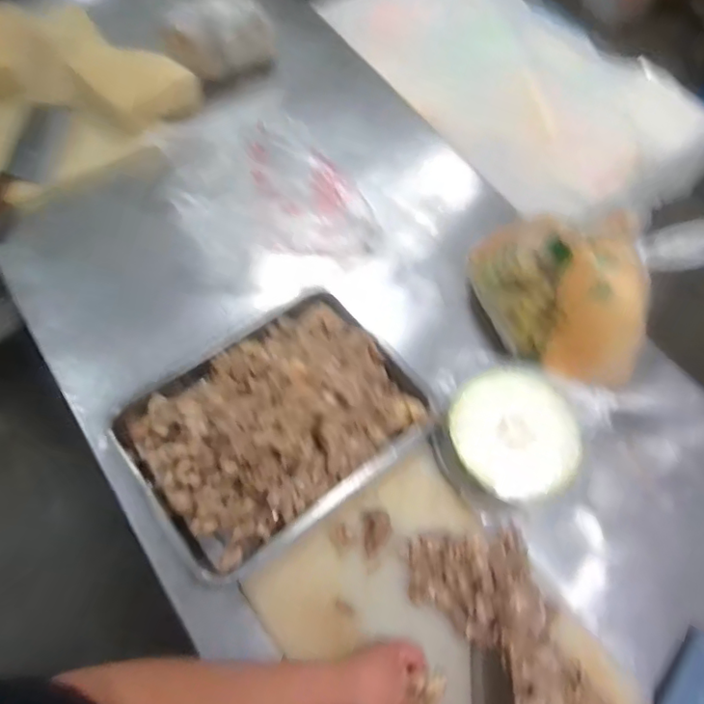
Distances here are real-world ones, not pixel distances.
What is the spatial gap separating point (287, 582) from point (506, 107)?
3.322 feet

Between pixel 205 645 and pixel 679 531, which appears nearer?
pixel 205 645

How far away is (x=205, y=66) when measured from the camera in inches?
43.06

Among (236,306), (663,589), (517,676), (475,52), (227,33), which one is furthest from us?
(475,52)

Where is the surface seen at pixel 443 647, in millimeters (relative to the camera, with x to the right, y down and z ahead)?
(109, 353, 694)

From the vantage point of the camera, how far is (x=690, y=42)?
2.321 meters

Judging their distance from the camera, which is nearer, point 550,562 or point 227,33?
point 550,562

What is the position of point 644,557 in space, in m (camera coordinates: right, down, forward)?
(0.383, 0.269, 0.759)

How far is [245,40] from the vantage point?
108.9cm

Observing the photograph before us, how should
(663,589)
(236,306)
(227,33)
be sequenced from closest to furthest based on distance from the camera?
1. (663,589)
2. (236,306)
3. (227,33)

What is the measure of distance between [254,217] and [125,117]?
0.319 meters

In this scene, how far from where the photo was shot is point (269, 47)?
111.8cm

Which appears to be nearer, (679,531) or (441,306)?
(679,531)

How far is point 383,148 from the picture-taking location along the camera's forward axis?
3.583ft

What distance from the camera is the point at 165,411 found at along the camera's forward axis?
80.9cm

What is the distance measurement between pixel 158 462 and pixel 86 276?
33.8 cm

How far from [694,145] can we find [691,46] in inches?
59.30

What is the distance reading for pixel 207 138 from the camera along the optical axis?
3.255ft

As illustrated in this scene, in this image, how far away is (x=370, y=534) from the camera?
72.9 cm

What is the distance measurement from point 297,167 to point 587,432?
606 millimetres

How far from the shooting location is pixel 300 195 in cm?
95.5

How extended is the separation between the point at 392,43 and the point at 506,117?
0.946 feet

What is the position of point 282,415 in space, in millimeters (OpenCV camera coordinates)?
(-91, 82, 751)
